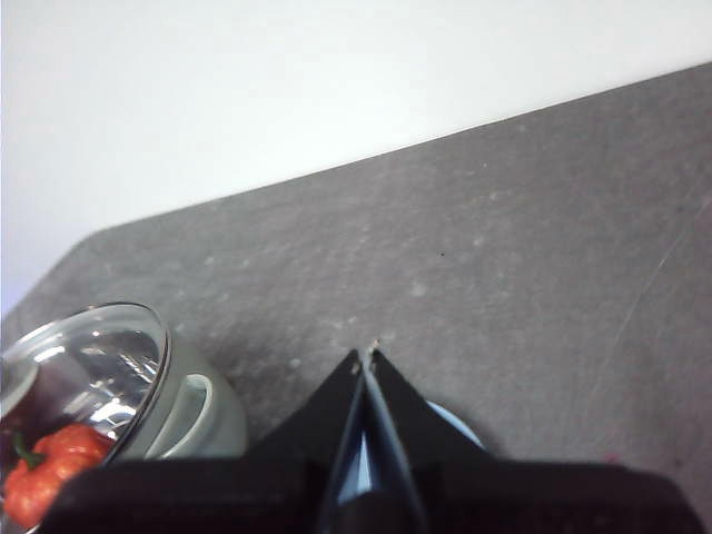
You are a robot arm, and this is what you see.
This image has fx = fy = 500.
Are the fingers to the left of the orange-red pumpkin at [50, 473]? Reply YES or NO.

NO.

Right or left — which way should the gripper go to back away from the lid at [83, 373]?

right

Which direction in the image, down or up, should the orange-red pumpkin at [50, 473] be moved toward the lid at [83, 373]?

up

